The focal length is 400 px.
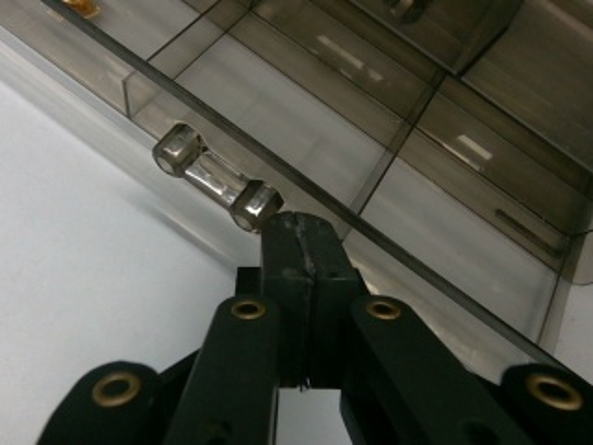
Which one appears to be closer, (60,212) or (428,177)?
(60,212)

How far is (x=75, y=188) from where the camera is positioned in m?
0.109

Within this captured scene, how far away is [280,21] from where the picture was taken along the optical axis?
154 millimetres

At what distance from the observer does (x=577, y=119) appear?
110 mm

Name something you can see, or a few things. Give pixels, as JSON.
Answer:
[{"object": "little glass fuse", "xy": [215, 180]}]

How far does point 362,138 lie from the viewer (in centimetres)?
14.8

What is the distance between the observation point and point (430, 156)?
0.504 ft

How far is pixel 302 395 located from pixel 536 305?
0.293 feet

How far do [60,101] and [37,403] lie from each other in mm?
86

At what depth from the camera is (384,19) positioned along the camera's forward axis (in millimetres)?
108

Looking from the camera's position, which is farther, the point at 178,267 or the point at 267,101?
the point at 267,101

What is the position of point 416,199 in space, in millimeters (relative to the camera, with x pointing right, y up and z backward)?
(41, 8, -145)

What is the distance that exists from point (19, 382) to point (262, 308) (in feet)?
0.225

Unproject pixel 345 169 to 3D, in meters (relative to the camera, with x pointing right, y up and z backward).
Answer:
(0.016, 0.018, -0.140)

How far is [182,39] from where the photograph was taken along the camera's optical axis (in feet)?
0.448

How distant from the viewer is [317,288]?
0.236 ft

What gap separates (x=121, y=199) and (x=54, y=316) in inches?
1.42

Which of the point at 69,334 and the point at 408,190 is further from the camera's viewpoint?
the point at 408,190
